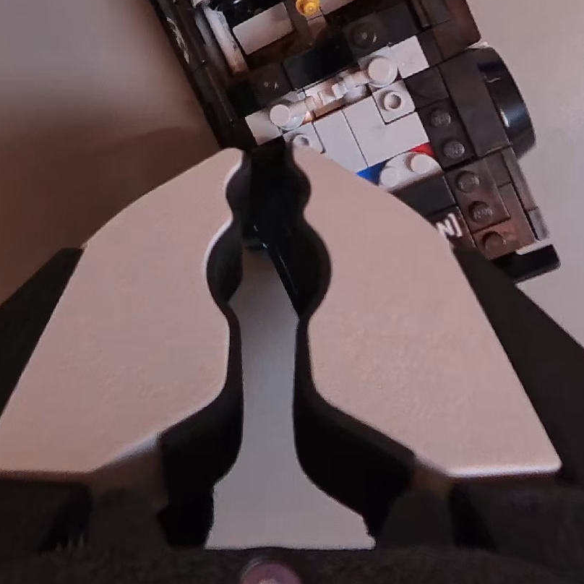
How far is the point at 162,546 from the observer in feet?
0.20

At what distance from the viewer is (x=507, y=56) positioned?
0.491 feet

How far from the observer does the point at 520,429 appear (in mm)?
73

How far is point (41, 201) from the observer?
0.612ft

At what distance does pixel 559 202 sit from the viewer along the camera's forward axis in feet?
0.53
